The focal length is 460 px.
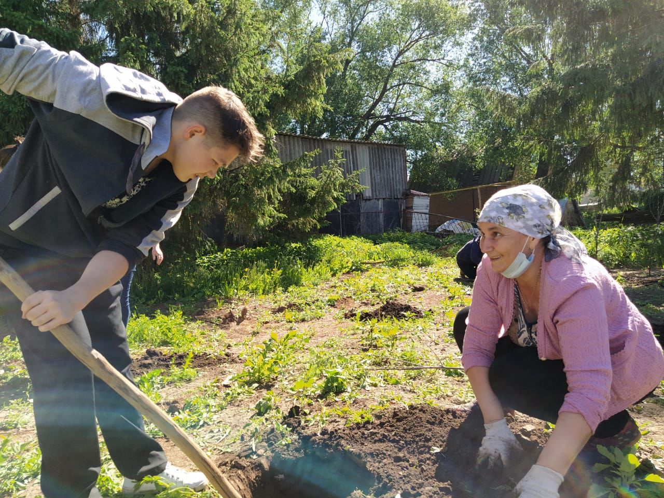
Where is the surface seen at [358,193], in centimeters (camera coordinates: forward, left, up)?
(1662, -94, 198)

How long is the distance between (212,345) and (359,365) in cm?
156

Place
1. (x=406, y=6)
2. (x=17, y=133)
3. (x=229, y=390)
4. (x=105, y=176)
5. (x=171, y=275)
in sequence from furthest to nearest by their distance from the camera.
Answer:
(x=406, y=6)
(x=171, y=275)
(x=17, y=133)
(x=229, y=390)
(x=105, y=176)

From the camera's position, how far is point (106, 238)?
1619mm

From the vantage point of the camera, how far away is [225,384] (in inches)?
124

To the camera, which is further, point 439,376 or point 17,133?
point 17,133

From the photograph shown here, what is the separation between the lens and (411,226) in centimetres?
1878

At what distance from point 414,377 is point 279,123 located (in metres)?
7.22

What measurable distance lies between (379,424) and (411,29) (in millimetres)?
26225

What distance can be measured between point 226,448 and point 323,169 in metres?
7.32

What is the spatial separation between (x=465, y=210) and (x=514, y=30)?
11.1 m

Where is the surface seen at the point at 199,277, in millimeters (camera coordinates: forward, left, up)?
(6547, 1872, -407)

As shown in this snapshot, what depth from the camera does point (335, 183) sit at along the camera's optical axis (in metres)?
9.02

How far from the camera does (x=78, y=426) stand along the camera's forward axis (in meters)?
1.64

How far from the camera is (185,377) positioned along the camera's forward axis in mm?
3285

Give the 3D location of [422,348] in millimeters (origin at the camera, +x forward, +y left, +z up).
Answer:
(3777, -738, -809)

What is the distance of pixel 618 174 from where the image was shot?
7980mm

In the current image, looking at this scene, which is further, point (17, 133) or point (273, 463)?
point (17, 133)

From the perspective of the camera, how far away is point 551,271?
1777 mm

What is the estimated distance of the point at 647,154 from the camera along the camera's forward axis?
771 centimetres

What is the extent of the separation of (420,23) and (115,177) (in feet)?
87.6

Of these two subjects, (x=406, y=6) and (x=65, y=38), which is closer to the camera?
(x=65, y=38)

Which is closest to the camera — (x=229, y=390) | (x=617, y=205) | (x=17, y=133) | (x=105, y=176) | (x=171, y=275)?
(x=105, y=176)
